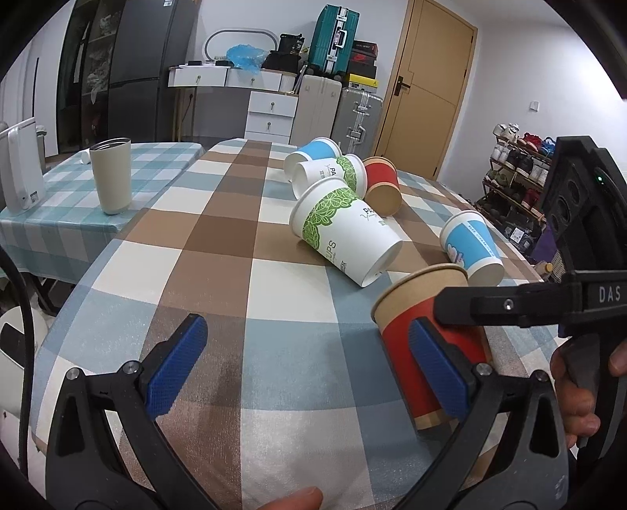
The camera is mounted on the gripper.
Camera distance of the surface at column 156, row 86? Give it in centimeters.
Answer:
Maybe 121.7cm.
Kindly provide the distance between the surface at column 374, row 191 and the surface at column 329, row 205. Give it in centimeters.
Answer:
Roughly 14.5cm.
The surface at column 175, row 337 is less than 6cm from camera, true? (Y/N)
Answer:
N.
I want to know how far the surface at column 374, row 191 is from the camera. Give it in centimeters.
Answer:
Approximately 31.4cm.
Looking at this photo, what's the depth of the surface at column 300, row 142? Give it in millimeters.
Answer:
Depth: 1732mm.
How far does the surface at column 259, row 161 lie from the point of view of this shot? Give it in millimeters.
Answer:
Its depth is about 434mm.
